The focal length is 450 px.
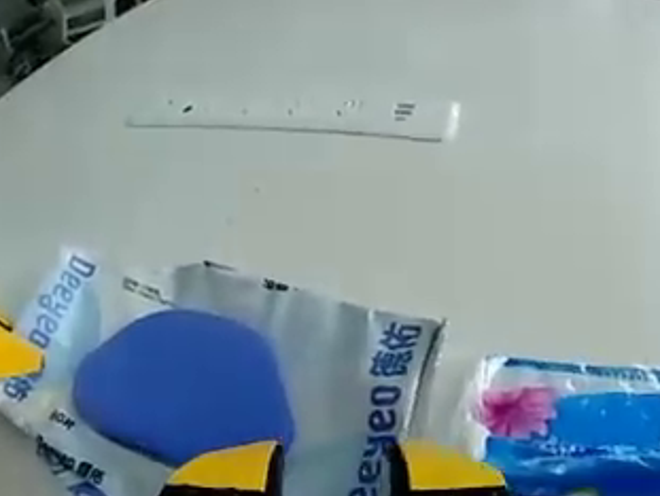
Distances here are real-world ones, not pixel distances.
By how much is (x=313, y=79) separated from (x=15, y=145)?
1.198ft

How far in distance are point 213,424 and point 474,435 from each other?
0.332 ft

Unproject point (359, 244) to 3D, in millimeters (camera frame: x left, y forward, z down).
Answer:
(-16, 242, -2)

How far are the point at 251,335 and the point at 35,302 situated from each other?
0.125 metres

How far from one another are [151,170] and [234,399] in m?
0.220

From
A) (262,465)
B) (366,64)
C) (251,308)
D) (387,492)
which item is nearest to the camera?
(262,465)

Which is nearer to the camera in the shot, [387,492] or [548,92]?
[387,492]

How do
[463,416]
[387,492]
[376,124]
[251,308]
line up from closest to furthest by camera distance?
[387,492] → [463,416] → [251,308] → [376,124]

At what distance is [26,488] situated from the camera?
0.523ft

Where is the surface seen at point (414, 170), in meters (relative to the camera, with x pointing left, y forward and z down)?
(-0.054, 0.280, -0.049)

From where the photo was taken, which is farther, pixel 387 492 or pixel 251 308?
pixel 251 308

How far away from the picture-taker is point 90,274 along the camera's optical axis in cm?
22.8

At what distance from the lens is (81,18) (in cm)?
243.4

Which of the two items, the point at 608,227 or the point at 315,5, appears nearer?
the point at 608,227

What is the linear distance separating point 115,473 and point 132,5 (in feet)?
10.484

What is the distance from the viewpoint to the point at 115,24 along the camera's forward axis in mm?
773

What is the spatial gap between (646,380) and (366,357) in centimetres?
12.6

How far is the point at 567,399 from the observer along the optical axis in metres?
0.153

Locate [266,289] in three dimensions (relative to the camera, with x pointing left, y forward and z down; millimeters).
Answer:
(30, 214, 20)

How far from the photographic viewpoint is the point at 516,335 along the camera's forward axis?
0.622ft

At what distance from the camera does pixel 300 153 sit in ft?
1.021

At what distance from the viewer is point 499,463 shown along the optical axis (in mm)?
121

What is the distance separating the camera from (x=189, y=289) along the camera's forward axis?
0.222 m
